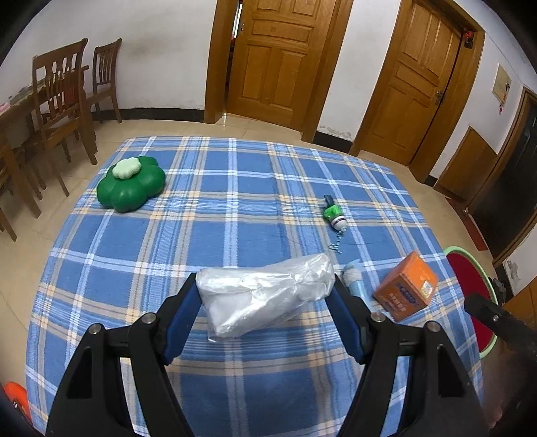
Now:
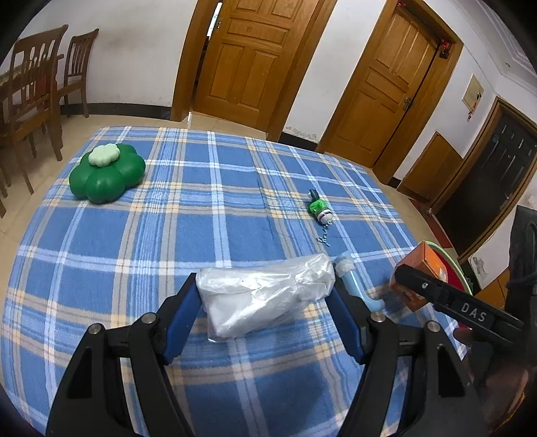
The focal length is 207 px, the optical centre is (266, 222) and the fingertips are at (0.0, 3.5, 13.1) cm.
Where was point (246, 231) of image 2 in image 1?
[256, 237]
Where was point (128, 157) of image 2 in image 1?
[149, 169]
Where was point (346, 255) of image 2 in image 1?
[355, 263]
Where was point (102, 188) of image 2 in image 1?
[125, 198]
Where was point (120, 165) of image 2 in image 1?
[142, 177]
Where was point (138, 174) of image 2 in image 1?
[158, 185]
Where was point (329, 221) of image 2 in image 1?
[343, 227]
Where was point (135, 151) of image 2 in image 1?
[156, 163]
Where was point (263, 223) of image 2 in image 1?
[274, 229]
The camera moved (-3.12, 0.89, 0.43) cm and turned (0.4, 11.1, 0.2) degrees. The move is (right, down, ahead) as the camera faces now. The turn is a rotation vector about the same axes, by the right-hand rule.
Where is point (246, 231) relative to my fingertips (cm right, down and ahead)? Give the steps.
In image 1: (256, 237)
Lens distortion: small
With the camera's turn undone = (256, 237) rotated by (-0.4, -11.1, -0.2) degrees = (215, 239)
Shift in x = 215 - 246 = -31 px
Pixels from centre = 215 - 266 = -51 px
Depth = (focal length · move right - pixels from centre · move ahead) / shift = (207 · (-3.12) - (-51) · 0.43) / (-31) = (-645.84 - (-21.93)) / (-31) = -623.91 / (-31) = 20.1 cm
Right of the camera = (x - centre x) · depth / focal length = (246 - 266) · 20.1 / 207 = -1.9 cm
Down from the camera = (y - centre y) · depth / focal length = (231 - 222) · 20.1 / 207 = 0.9 cm
From the fingertips = (right, down, depth) - fingertips = (-1.9, 0.9, 20.1) - (0.0, 3.5, 13.1) = (-1.9, -2.6, 7.0) cm
Is that point where the fingertips would close? no
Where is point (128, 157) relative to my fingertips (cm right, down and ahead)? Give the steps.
In image 1: (149, 169)
Lens distortion: too large to triangulate
Depth by eye ≈ 18.5 cm
Right of the camera ≈ -15.4 cm
Down from the camera ≈ -7.2 cm
From the fingertips = (right, down, depth) - fingertips = (-15.4, -7.2, 18.5) - (0.0, 3.5, 13.1) = (-15.4, -10.7, 5.4) cm
Is that point where the fingertips would close? no
